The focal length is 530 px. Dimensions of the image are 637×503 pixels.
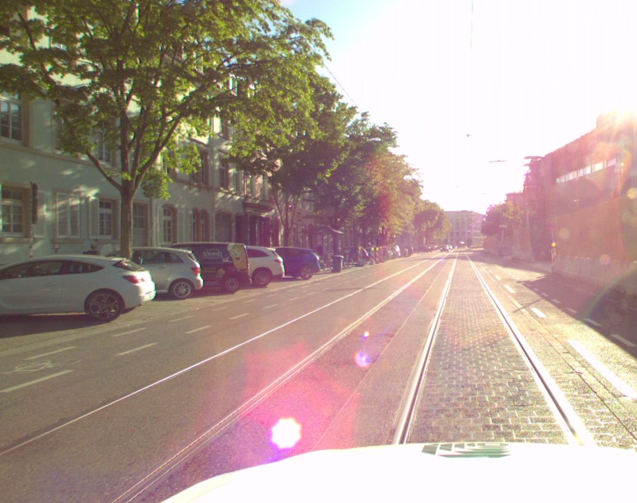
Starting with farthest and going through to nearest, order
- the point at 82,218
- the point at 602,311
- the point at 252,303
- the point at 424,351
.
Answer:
the point at 82,218 → the point at 252,303 → the point at 602,311 → the point at 424,351

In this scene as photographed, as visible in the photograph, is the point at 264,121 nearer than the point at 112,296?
No

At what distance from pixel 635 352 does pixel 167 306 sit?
12.7 m

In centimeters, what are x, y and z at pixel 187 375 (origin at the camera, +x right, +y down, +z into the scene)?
(-144, 146, 699)

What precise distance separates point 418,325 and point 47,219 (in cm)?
1559

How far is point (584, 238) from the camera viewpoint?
65.0 feet

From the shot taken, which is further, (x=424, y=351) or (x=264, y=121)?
(x=264, y=121)

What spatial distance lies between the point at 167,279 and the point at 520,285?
1188 cm

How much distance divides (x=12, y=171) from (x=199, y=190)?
1193cm

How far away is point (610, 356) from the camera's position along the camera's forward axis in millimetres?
6345

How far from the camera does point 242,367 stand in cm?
717

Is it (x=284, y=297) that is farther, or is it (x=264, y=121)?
(x=284, y=297)

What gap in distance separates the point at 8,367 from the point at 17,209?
1283 centimetres

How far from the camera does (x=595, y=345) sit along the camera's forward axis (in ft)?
22.9

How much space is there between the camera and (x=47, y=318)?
13961 mm

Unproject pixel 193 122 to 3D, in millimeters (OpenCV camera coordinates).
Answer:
(-3732, -4167, 18851)

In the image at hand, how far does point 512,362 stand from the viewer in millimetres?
6422

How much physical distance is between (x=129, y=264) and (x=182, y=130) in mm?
6643

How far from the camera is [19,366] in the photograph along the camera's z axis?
8.71 m

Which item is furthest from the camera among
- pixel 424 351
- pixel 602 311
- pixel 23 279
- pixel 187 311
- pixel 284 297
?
pixel 284 297

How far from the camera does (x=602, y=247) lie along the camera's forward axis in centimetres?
1708

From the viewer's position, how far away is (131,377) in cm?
722

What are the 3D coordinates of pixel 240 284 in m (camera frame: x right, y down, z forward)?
(-2.51, 1.18, 20.78)
